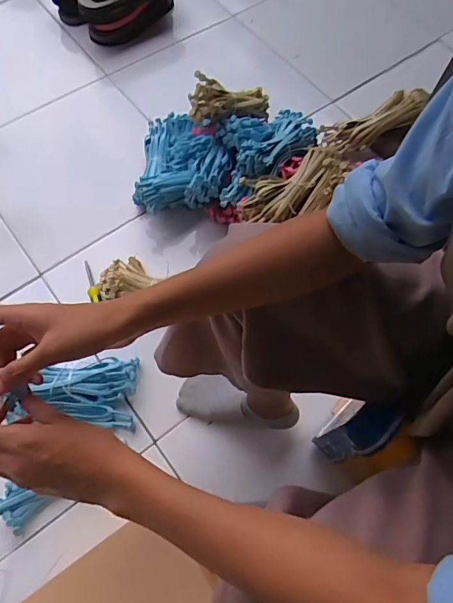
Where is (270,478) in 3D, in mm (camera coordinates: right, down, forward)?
(74, 293, 743)

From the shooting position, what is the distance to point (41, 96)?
1250 mm

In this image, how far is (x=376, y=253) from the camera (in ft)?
1.22

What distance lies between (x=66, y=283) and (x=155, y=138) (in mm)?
355

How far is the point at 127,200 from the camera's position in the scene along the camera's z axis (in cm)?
146.1

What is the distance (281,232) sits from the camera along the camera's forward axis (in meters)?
0.39

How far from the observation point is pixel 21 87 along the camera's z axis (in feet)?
4.01

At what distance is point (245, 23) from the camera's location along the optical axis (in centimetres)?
116.1

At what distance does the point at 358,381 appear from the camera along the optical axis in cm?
53.2

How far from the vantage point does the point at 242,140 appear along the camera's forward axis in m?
0.81

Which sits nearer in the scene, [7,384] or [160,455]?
[7,384]

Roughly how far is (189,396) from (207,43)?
0.92 meters

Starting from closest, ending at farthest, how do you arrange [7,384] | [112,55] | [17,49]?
[7,384] → [112,55] → [17,49]

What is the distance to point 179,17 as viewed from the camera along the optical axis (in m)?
1.15

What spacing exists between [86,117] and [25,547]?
0.98 metres

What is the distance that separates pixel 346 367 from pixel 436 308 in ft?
0.38

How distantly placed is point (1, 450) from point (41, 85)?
118.3 cm

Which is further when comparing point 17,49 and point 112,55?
point 17,49

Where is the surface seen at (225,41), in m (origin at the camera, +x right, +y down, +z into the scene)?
(-0.003, -0.681, 1.175)

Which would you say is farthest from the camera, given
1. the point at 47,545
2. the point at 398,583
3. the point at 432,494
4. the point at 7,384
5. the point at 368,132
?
the point at 368,132

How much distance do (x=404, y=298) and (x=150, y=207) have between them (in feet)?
1.78

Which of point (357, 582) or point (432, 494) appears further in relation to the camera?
point (432, 494)

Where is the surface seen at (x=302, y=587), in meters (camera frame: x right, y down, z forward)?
(0.049, 0.184, 0.287)
